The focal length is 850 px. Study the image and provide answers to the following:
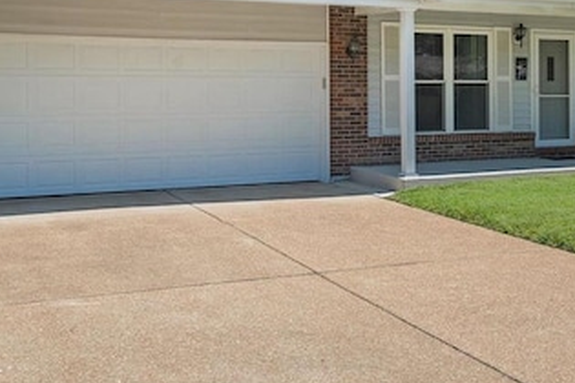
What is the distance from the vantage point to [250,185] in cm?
1290

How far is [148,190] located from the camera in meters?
12.4

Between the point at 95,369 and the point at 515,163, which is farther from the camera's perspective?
the point at 515,163

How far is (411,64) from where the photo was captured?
38.3 feet

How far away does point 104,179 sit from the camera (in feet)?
40.2

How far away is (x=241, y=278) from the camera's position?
696 cm

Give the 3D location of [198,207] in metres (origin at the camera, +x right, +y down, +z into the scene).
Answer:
(-1.10, 0.18, 10.81)

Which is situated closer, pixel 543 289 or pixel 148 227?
pixel 543 289

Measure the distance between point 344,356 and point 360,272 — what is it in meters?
2.24

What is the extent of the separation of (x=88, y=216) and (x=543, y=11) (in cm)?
730

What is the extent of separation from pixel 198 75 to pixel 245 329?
7.54 m

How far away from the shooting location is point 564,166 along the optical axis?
42.6ft

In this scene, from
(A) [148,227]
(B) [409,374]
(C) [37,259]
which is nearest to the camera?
(B) [409,374]

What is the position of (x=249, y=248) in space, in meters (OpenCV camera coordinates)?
(-0.35, 0.53, 8.13)

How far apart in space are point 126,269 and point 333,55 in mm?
6662

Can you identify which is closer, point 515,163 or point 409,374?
point 409,374

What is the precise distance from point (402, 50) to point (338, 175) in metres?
2.55

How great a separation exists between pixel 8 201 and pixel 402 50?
5.58m

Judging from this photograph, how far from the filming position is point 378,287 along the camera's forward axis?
21.5ft

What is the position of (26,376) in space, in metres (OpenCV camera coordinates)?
(-1.35, 0.96, 4.72)

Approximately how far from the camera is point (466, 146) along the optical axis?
46.5 ft

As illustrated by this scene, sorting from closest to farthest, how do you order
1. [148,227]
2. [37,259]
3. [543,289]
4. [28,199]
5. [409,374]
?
1. [409,374]
2. [543,289]
3. [37,259]
4. [148,227]
5. [28,199]

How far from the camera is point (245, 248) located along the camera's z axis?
320 inches
